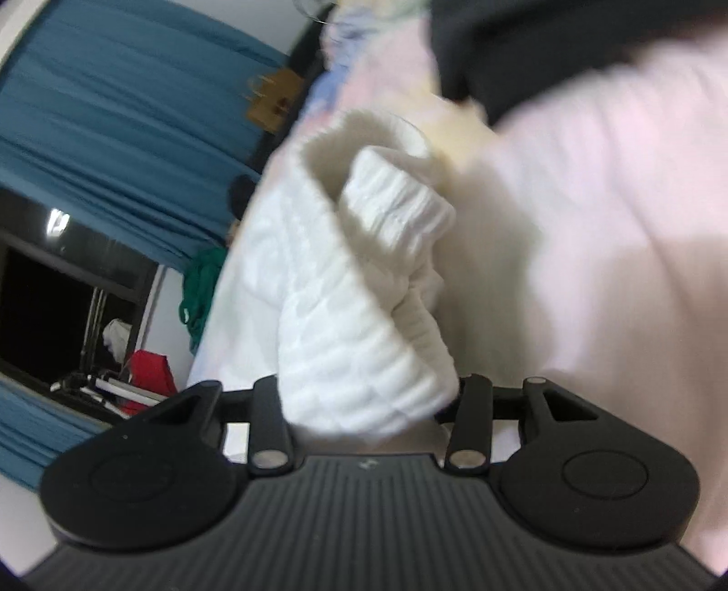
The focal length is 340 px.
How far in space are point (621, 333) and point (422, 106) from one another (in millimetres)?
280

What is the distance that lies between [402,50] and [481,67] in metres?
0.286

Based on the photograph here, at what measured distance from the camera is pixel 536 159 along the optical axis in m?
0.173

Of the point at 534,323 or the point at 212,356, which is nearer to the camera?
the point at 534,323

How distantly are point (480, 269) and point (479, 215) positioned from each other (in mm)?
38

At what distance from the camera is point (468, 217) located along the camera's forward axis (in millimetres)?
213

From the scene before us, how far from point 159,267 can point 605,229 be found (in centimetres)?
195.8

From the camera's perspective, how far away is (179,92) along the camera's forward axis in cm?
140.2

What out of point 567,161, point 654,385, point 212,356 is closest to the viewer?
point 654,385

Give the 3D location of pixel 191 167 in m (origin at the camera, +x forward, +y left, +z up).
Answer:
(1.541, 0.966, 0.621)

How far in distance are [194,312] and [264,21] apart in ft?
5.027

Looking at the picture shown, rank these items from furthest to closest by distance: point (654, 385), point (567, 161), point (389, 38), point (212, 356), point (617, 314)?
point (212, 356), point (389, 38), point (567, 161), point (617, 314), point (654, 385)

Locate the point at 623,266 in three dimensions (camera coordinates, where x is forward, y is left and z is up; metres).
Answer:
(0.123, -0.112, 0.008)

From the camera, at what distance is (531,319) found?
0.513 feet

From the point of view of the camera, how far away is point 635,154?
116 mm

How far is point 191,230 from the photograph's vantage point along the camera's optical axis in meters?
1.576

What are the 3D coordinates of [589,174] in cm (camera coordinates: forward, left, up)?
(14.1, -11.0, 5.6)

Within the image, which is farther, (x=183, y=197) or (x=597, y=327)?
(x=183, y=197)

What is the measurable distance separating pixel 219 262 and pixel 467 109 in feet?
4.753

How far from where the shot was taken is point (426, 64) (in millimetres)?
332

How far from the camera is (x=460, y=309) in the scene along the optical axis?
19.4 cm

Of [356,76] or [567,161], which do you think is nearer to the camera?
[567,161]

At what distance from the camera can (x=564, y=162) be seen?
0.154 meters
